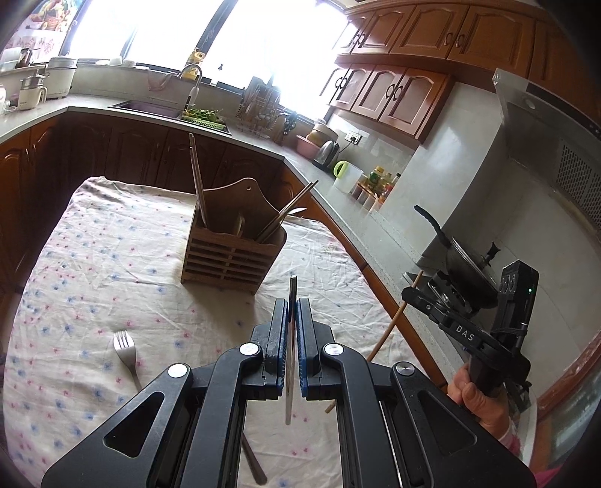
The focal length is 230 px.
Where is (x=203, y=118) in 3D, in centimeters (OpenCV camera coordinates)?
(-52.2, -78.7, 119.5)

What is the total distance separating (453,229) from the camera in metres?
0.792

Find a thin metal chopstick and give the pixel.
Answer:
(289, 356)

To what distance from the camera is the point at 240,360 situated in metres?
0.069

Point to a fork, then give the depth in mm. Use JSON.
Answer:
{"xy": [125, 349], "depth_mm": 214}

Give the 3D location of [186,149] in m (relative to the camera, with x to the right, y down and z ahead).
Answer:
(-0.580, -0.550, 1.139)

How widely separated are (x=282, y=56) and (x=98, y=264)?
2.060 m

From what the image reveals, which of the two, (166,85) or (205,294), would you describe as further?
(166,85)

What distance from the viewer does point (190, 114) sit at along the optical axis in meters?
1.161

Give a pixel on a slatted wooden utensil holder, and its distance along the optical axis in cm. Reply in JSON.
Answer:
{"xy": [232, 243], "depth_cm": 34.2}

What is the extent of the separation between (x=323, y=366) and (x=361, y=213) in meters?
1.081

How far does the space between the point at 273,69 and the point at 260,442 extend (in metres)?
2.210

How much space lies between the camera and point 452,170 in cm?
75.4

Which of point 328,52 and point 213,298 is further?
point 328,52

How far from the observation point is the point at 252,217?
390mm

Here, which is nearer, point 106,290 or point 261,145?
point 106,290

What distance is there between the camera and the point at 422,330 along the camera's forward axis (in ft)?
1.649

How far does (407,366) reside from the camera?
0.061 meters

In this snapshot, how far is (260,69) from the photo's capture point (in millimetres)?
1525

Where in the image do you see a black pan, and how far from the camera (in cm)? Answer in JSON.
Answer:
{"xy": [469, 269], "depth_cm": 56.1}

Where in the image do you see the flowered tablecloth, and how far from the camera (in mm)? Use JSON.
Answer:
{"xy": [112, 262], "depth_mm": 308}

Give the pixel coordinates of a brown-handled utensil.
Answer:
(254,466)

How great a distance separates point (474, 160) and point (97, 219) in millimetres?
1212
